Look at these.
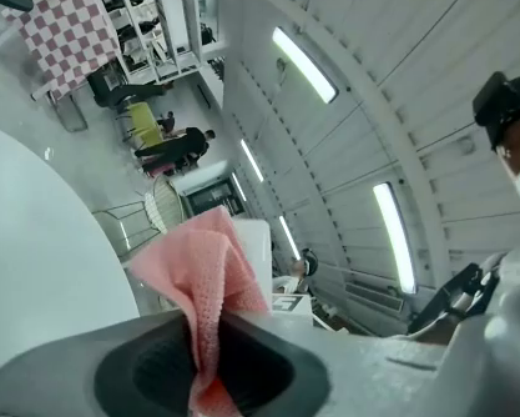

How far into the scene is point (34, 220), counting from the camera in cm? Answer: Close to 13 centimetres.
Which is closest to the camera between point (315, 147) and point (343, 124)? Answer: Pretty sure it's point (343, 124).
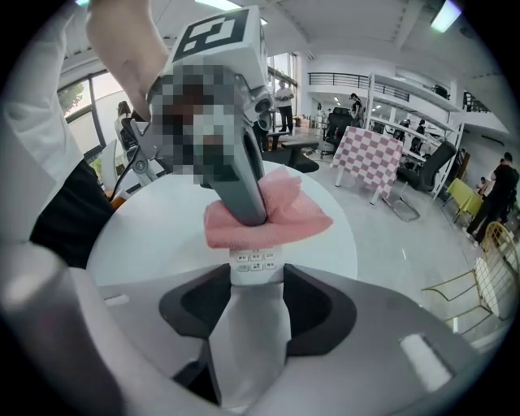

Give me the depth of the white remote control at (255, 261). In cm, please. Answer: The camera is 8 centimetres from the white remote control at (255, 261).
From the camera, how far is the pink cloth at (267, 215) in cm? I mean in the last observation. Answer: 12 centimetres from the camera.
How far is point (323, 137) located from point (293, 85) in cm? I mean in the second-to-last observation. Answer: Somewhere around 94 centimetres.
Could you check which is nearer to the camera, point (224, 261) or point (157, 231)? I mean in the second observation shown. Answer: It looks like point (224, 261) is nearer.
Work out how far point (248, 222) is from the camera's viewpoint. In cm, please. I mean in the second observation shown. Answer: About 12 centimetres.
